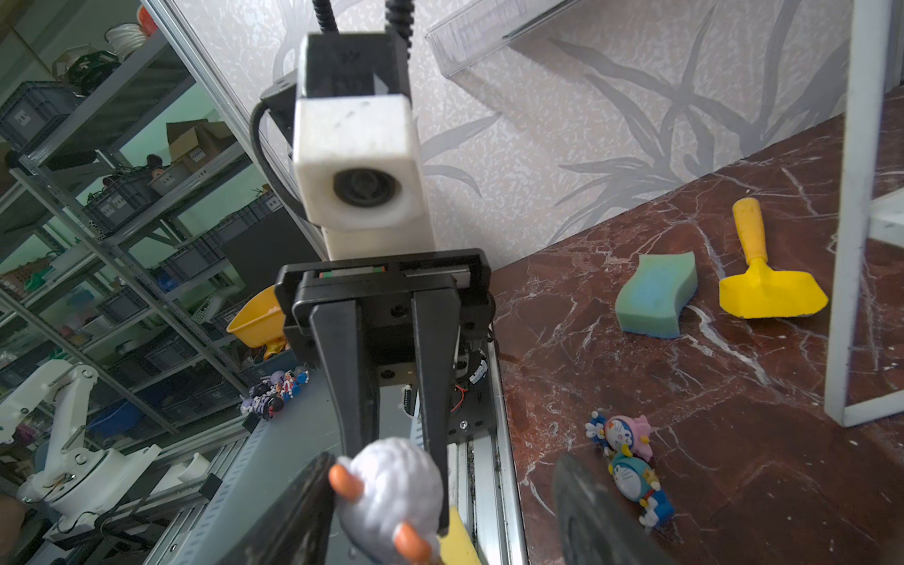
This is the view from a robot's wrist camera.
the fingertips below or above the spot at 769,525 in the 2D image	Above
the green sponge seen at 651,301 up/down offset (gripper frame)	Down 8.8cm
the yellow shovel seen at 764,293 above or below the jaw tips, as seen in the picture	Above
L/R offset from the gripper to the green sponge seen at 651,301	Right 24.0cm
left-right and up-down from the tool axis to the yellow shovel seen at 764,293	Right 33.7cm / down 6.6cm
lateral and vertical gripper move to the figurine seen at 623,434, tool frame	Right 15.7cm / down 14.0cm
